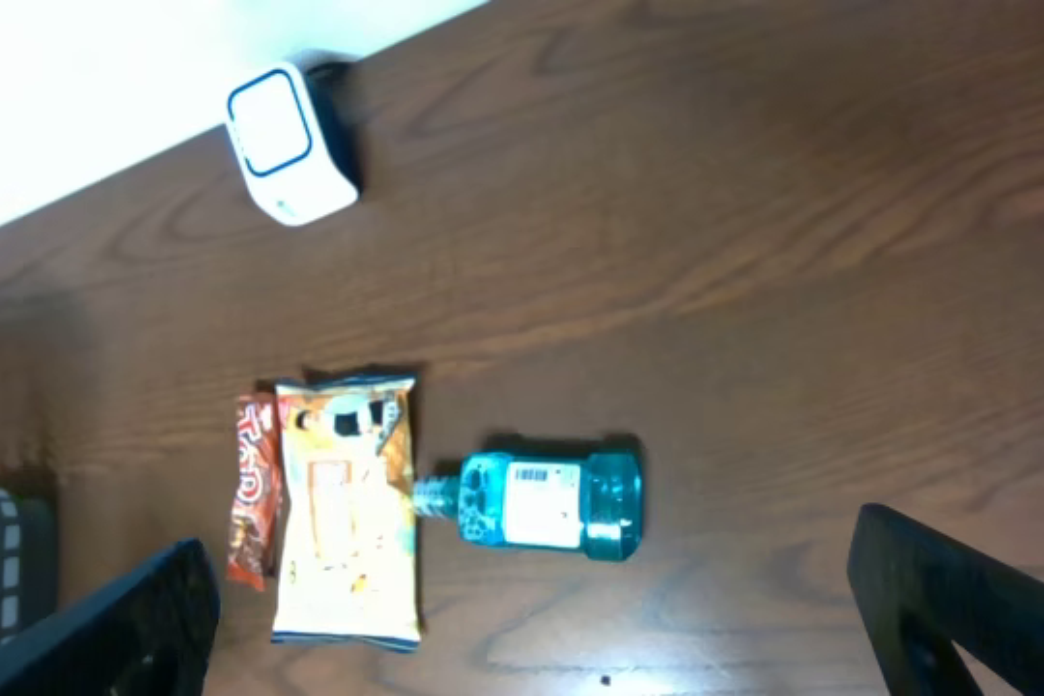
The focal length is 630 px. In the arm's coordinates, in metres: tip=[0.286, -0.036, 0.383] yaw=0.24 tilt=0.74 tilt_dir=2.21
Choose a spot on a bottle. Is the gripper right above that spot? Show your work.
Bottle: at (524, 501)
Where the gripper would land: (693, 516)
Error right in the image ≈ -0.118 m
Error up in the image ≈ 0.009 m
Image right, in the arm's axes = (cos(yaw), sin(yaw)) = (cos(0.24), sin(0.24)) = (0.971, 0.238)
Image up, in the arm's axes = (-sin(yaw), cos(yaw)) = (-0.238, 0.971)
Move = error right × image right + error up × image up = -0.118 × (0.971, 0.238) + 0.009 × (-0.238, 0.971) = (-0.117, -0.019) m
Target = tip + move = (0.286, -0.036) + (-0.117, -0.019) = (0.169, -0.055) m
Length of the move = √((-0.117)² + (-0.019)²) = 0.119 m
Lined up (within 0.02 m)? 0.119 ≥ 0.02, so no
